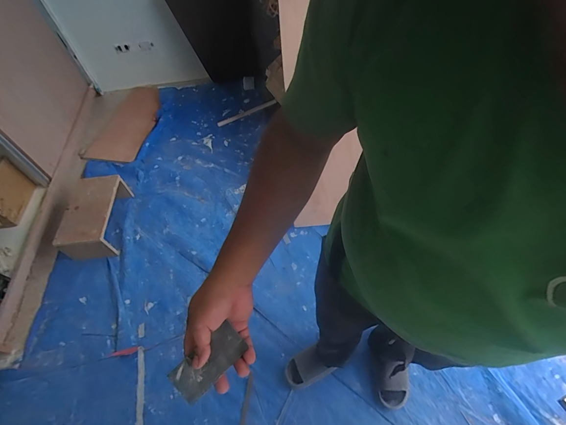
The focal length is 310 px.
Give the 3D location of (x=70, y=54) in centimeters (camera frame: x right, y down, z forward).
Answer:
(-143.3, -106.7, 206.7)

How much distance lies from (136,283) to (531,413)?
162.7cm

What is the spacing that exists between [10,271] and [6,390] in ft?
1.696

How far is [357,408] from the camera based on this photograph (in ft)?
3.617

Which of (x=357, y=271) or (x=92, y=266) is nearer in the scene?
(x=357, y=271)

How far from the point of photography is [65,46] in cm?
199.6

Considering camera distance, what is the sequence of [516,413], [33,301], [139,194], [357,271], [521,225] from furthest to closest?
[139,194] → [33,301] → [516,413] → [357,271] → [521,225]

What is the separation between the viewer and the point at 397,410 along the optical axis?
3.546ft

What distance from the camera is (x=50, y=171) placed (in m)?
1.806

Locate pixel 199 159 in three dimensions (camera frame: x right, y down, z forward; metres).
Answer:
(-0.497, -0.314, 1.816)

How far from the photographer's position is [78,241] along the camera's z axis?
1.410m

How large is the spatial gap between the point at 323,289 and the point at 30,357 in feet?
4.535

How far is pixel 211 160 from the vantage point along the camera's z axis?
5.931 ft

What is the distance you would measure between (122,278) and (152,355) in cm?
40.2

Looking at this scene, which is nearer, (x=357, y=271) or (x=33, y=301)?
(x=357, y=271)

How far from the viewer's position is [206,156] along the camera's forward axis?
182.8 centimetres

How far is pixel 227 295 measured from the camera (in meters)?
0.412

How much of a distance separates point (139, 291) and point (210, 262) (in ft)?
1.127

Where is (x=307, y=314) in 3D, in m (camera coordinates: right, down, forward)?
(0.106, 0.435, 1.312)

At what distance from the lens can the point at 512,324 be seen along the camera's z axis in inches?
10.43

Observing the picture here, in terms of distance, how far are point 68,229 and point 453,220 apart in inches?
65.52

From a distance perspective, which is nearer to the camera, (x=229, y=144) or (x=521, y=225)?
(x=521, y=225)

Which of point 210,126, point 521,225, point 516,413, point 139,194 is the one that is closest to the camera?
point 521,225
